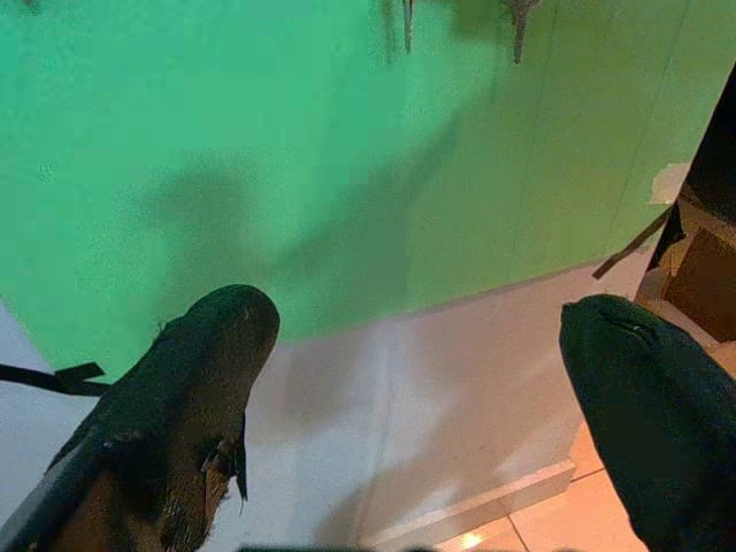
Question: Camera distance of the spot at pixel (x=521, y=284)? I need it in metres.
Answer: 0.492

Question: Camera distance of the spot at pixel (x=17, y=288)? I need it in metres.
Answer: 0.300

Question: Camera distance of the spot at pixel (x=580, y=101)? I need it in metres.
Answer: 0.367

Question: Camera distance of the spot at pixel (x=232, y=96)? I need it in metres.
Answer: 0.277

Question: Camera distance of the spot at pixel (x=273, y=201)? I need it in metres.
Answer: 0.328

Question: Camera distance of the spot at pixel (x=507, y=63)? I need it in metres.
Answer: 0.325

